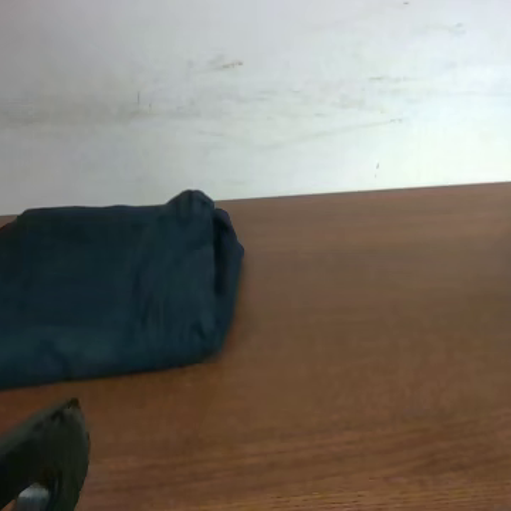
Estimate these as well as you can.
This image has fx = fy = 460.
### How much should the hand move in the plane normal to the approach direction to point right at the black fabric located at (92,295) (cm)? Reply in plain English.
To line the gripper up with the black fabric located at (92,295) in its own frame, it should move 17.8cm to the left and 12.0cm down.

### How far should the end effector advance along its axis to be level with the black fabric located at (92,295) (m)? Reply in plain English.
Moving straight along its axis, the tool tip reaches the level of the black fabric located at (92,295) after 0.247m.

